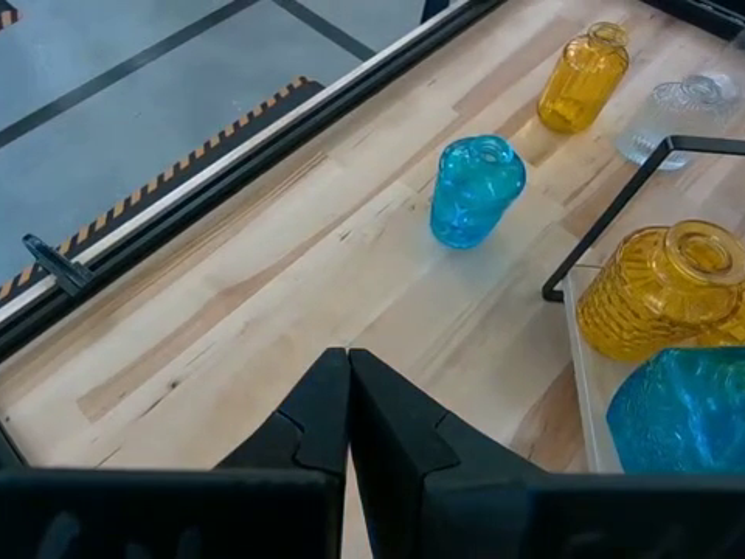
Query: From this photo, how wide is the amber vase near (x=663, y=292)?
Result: Approximately 2.7 in.
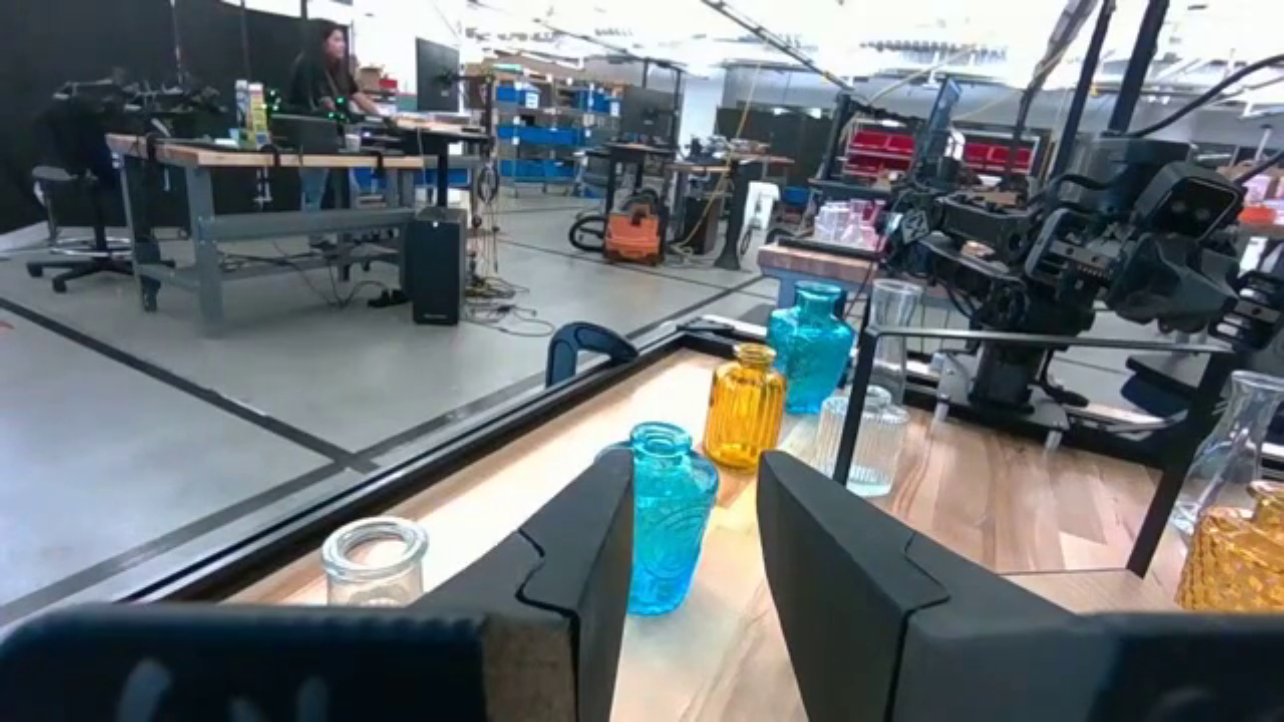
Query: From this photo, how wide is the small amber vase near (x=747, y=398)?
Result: Approximately 2.4 in.
